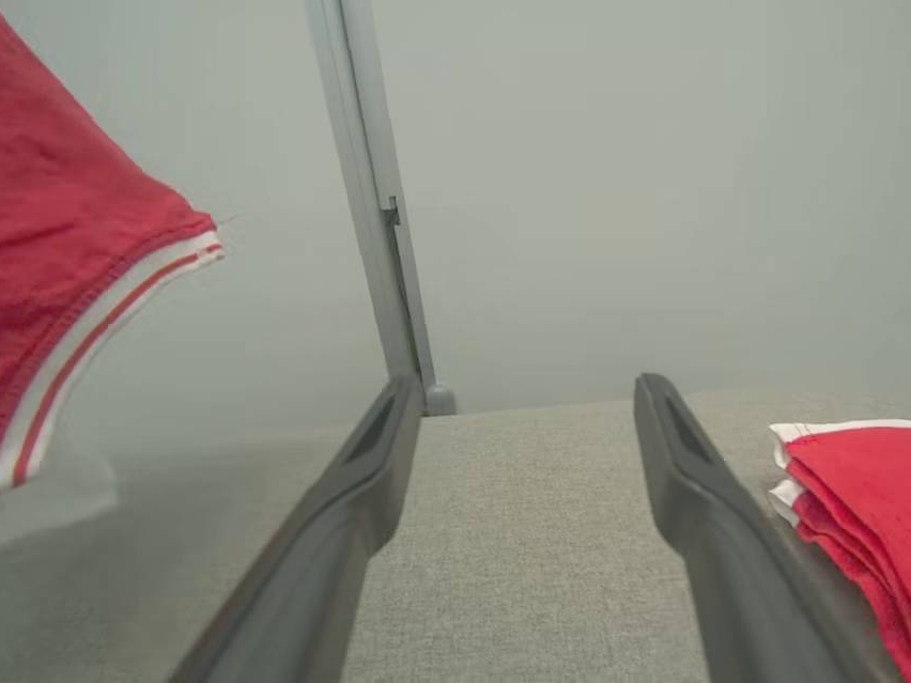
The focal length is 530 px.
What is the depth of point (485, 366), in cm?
72.7
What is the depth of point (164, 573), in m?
0.268
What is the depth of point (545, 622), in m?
0.220
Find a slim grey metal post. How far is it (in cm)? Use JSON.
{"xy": [330, 29], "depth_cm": 56.7}
